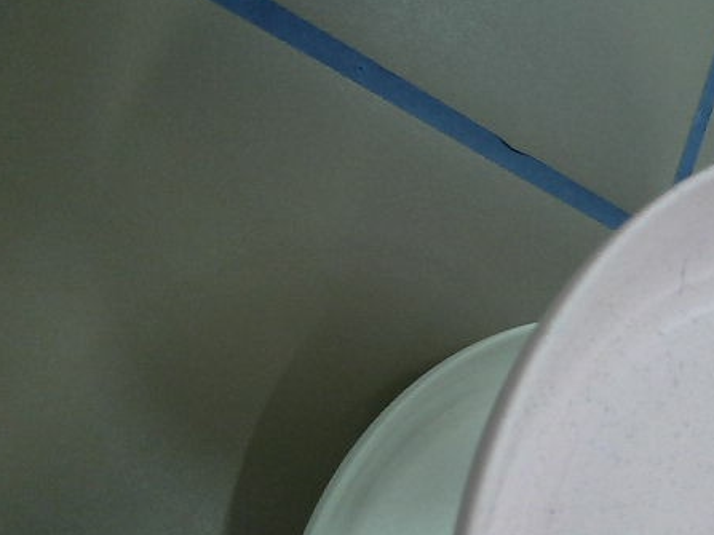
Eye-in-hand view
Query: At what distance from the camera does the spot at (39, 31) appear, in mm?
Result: 214 millimetres
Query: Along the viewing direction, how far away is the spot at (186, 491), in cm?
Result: 24.2 centimetres
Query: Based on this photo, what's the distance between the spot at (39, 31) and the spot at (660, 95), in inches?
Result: 9.7 inches
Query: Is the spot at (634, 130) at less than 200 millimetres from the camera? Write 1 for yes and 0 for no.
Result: 0
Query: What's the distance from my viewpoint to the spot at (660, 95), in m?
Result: 0.319 metres
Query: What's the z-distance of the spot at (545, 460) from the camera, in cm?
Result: 17.4 centimetres
